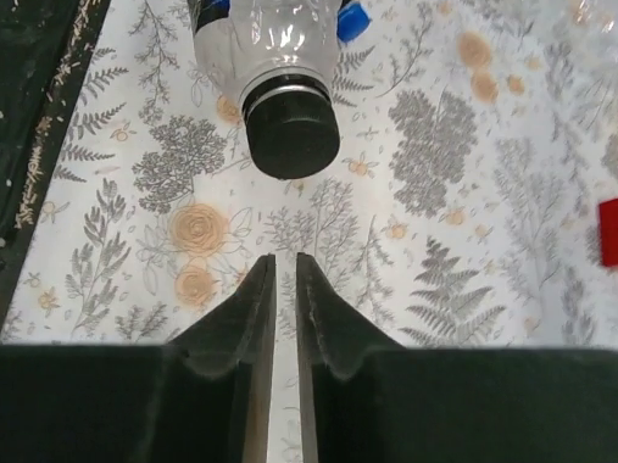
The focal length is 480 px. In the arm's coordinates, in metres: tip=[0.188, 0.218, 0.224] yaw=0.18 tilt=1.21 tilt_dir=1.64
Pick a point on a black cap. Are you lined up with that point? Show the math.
Black cap: pixel (288, 112)
Going straight down, the gripper lands at: (207, 318)
Error right in the image ≈ -0.004 m
Error up in the image ≈ 0.042 m
Image right, in the arm's axes = (cos(yaw), sin(yaw)) = (cos(0.18), sin(0.18)) = (0.984, 0.179)
Image up, in the arm's axes = (-sin(yaw), cos(yaw)) = (-0.179, 0.984)
Move = error right × image right + error up × image up = -0.004 × (0.984, 0.179) + 0.042 × (-0.179, 0.984) = (-0.011, 0.041) m
Target = tip + move = (0.188, 0.218) + (-0.011, 0.041) = (0.177, 0.259) m
Length of the move = √((-0.011)² + 0.041²) = 0.042 m
Lined up (within 0.02 m)? 0.042 ≥ 0.02, so no
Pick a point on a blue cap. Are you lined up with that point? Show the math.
Blue cap: pixel (354, 18)
Going straight down, the gripper lands at: (207, 318)
Error right in the image ≈ 0.100 m
Error up in the image ≈ 0.237 m
Image right, in the arm's axes = (cos(yaw), sin(yaw)) = (cos(0.18), sin(0.18)) = (0.984, 0.179)
Image up, in the arm's axes = (-sin(yaw), cos(yaw)) = (-0.179, 0.984)
Move = error right × image right + error up × image up = 0.100 × (0.984, 0.179) + 0.237 × (-0.179, 0.984) = (0.056, 0.251) m
Target = tip + move = (0.188, 0.218) + (0.056, 0.251) = (0.244, 0.469) m
Length of the move = √(0.056² + 0.251²) = 0.257 m
Lined up (within 0.02 m)? 0.257 ≥ 0.02, so no
